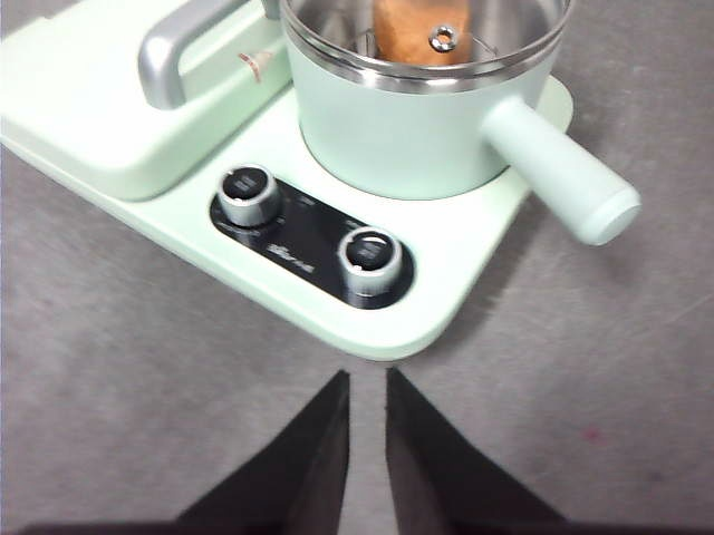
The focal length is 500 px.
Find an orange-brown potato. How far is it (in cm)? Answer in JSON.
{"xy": [407, 27], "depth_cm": 29.0}
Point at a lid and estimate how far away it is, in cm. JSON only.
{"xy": [446, 38], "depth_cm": 28.5}
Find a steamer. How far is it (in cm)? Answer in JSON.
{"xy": [413, 134], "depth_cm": 26.5}
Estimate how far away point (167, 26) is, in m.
0.282
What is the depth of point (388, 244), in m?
0.269
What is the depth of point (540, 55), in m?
0.251
